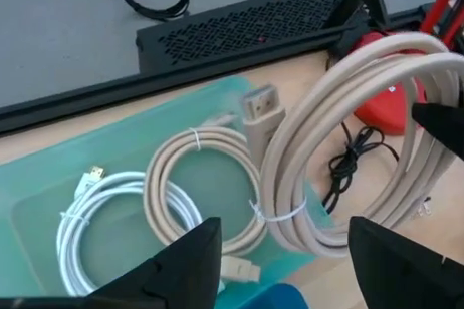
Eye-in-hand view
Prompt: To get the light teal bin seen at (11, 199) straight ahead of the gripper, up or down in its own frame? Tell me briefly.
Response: Move down.

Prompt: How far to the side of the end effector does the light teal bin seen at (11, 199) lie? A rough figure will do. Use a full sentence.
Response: Centering the tool tip on the light teal bin calls for a sideways translation of 23 cm to the left.

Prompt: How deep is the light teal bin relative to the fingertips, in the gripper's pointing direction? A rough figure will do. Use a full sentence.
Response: Moving straight along its axis, the tool tip reaches the level of the light teal bin after 17 cm.

